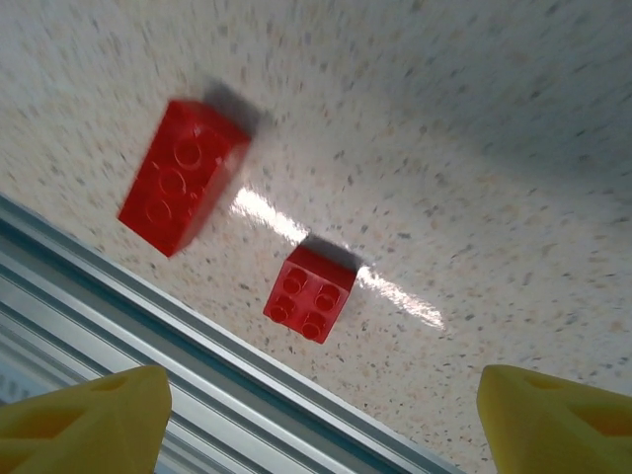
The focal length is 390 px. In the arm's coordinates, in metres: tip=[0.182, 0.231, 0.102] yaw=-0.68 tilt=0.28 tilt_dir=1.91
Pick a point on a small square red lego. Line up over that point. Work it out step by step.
Small square red lego: pixel (309, 293)
Spot straight below the gripper: (370, 256)
Error right in the picture ≈ -0.024 m
Error up in the picture ≈ -0.012 m
Picture right, in the arm's axes = (cos(yaw), sin(yaw)) = (cos(-0.68), sin(-0.68)) = (0.778, -0.629)
Picture up, in the arm's axes = (-sin(yaw), cos(yaw)) = (0.629, 0.778)
Move = error right × picture right + error up × picture up = -0.024 × (0.778, -0.629) + (-0.012) × (0.629, 0.778) = (-0.026, 0.006) m
New position = tip + move = (0.182, 0.231) + (-0.026, 0.006) = (0.156, 0.237) m
Length of the move = √((-0.026)² + 0.006²) = 0.027 m
Already lined up (within 0.02 m)? 0.027 ≥ 0.02, so no
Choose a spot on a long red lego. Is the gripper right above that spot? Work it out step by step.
Long red lego: pixel (184, 176)
Spot straight below the gripper: (370, 256)
Error right in the picture ≈ -0.078 m
Error up in the picture ≈ 0.039 m
Picture right, in the arm's axes = (cos(yaw), sin(yaw)) = (cos(-0.68), sin(-0.68)) = (0.778, -0.629)
Picture up, in the arm's axes = (-sin(yaw), cos(yaw)) = (0.629, 0.778)
Move = error right × picture right + error up × picture up = -0.078 × (0.778, -0.629) + 0.039 × (0.629, 0.778) = (-0.036, 0.079) m
New position = tip + move = (0.182, 0.231) + (-0.036, 0.079) = (0.146, 0.310) m
Length of the move = √((-0.036)² + 0.079²) = 0.087 m
Lined up (within 0.02 m)? 0.087 ≥ 0.02, so no
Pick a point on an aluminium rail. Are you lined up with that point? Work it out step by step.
Aluminium rail: pixel (148, 296)
Spot straight below the gripper: (370, 256)
Error right in the picture ≈ -0.128 m
Error up in the picture ≈ -0.036 m
Picture right, in the arm's axes = (cos(yaw), sin(yaw)) = (cos(-0.68), sin(-0.68)) = (0.778, -0.629)
Picture up, in the arm's axes = (-sin(yaw), cos(yaw)) = (0.629, 0.778)
Move = error right × picture right + error up × picture up = -0.128 × (0.778, -0.629) + (-0.036) × (0.629, 0.778) = (-0.122, 0.053) m
New position = tip + move = (0.182, 0.231) + (-0.122, 0.053) = (0.060, 0.284) m
Length of the move = √((-0.122)² + 0.053²) = 0.133 m
Lined up (within 0.02 m)? 0.133 ≥ 0.02, so no
